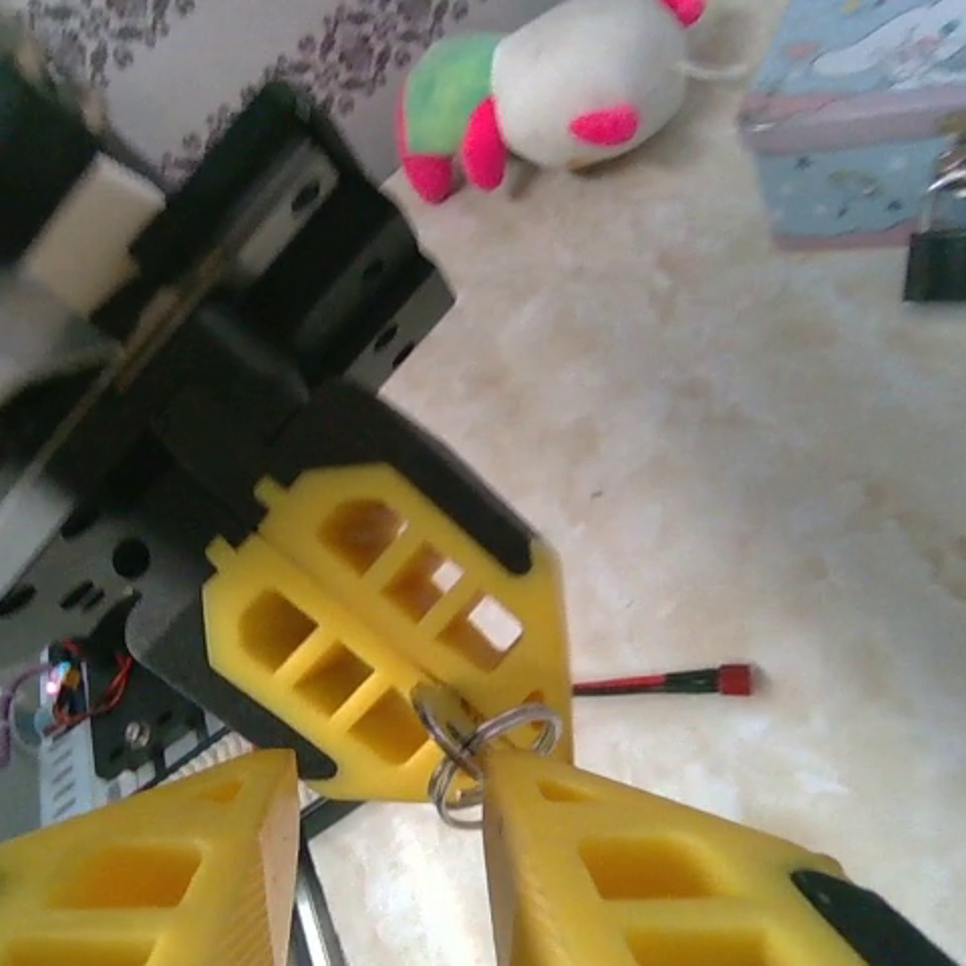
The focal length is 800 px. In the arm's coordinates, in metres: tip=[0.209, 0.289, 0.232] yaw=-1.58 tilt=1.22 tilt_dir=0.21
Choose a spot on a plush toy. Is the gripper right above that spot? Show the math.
Plush toy: at (568, 91)
Going straight down, the gripper lands at: (392, 790)
Gap right in the image ~ 0.042 m
Gap up in the image ~ 0.424 m
Image right, in the arm's axes = (cos(yaw), sin(yaw)) = (cos(-1.58), sin(-1.58)) = (-0.009, -1.000)
Image up, in the arm's axes = (-sin(yaw), cos(yaw)) = (1.000, -0.009)
Move = gap right * image right + gap up * image up = 0.042 * (-0.009, -1.000) + 0.424 * (1.000, -0.009) = (0.424, -0.046) m
Target = tip + move = (0.209, 0.289) + (0.424, -0.046) = (0.633, 0.243) m
Distance to move = sqrt(0.424**2 + (-0.046)**2) = 0.426 m
Lined up (within 0.02 m)? 0.426 >= 0.02, so no
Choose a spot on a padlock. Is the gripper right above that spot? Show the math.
Padlock: at (952, 266)
Going straight down, the gripper lands at: (392, 790)
Gap right in the image ~ 0.154 m
Gap up in the image ~ 0.239 m
Image right, in the arm's axes = (cos(yaw), sin(yaw)) = (cos(-1.58), sin(-1.58)) = (-0.009, -1.000)
Image up, in the arm's axes = (-sin(yaw), cos(yaw)) = (1.000, -0.009)
Move = gap right * image right + gap up * image up = 0.154 * (-0.009, -1.000) + 0.239 * (1.000, -0.009) = (0.238, -0.156) m
Target = tip + move = (0.209, 0.289) + (0.238, -0.156) = (0.447, 0.133) m
Distance to move = sqrt(0.238**2 + (-0.156)**2) = 0.285 m
Lined up (within 0.02 m)? 0.285 >= 0.02, so no
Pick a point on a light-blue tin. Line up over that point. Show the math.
Light-blue tin: at (876, 91)
Going straight down, the gripper lands at: (392, 790)
Gap right in the image ~ 0.150 m
Gap up in the image ~ 0.289 m
Image right, in the arm's axes = (cos(yaw), sin(yaw)) = (cos(-1.58), sin(-1.58)) = (-0.009, -1.000)
Image up, in the arm's axes = (-sin(yaw), cos(yaw)) = (1.000, -0.009)
Move = gap right * image right + gap up * image up = 0.150 * (-0.009, -1.000) + 0.289 * (1.000, -0.009) = (0.288, -0.153) m
Target = tip + move = (0.209, 0.289) + (0.288, -0.153) = (0.497, 0.136) m
Distance to move = sqrt(0.288**2 + (-0.153)**2) = 0.326 m
Lined up before the move (within 0.02 m)? 0.326 >= 0.02, so no
